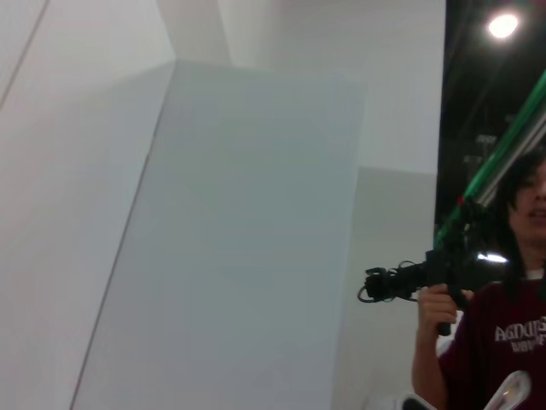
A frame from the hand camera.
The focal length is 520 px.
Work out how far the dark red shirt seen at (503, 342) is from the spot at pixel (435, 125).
Best guess: 110.6cm.
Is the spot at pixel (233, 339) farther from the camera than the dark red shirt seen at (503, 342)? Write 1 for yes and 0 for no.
0
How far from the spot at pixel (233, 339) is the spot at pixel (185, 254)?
roughly 16.6cm
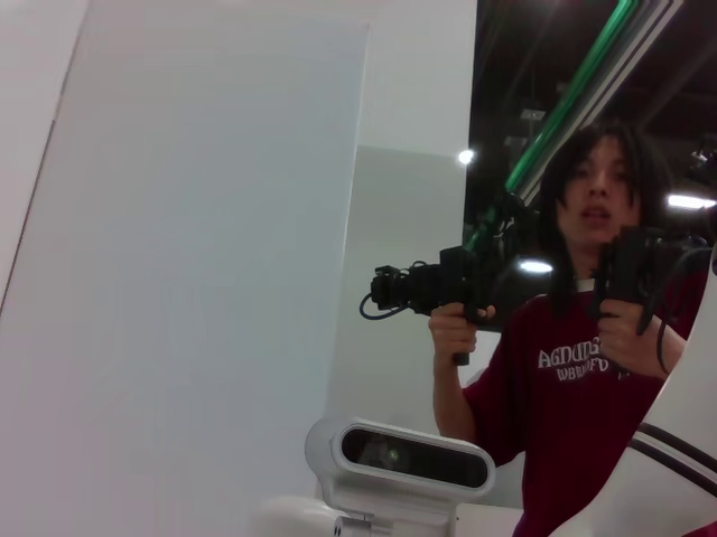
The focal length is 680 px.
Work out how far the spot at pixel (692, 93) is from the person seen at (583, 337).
Best guess: 334.0cm.
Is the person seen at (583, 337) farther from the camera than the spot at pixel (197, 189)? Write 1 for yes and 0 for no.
1
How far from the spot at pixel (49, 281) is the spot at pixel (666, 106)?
roughly 392.9cm
